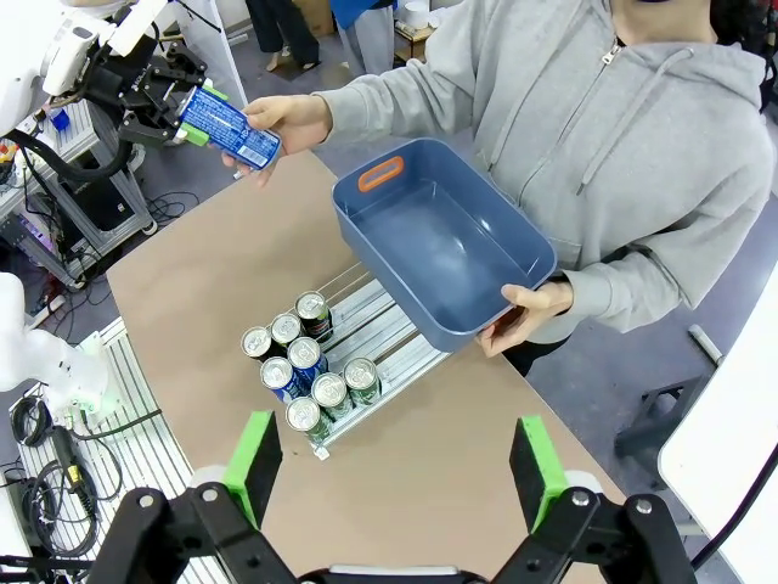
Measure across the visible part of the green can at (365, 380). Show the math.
True span ≈ 4.5 cm
Opposite edges: (348, 386), (377, 377)
Apparent span = sqrt((377 - 348)^2 + (386 - 377)^2) = 30 px
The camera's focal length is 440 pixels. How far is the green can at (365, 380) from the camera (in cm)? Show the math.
Depth = focal length * true span / apparent span = 440 * 4.5 / 30 = 66.0 cm
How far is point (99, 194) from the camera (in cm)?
185.6
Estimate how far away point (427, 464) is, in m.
0.715
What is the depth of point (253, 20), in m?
2.335
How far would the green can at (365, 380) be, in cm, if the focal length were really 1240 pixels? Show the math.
Depth = focal length * true span / apparent span = 1240 * 4.5 / 30 = 186.0 cm
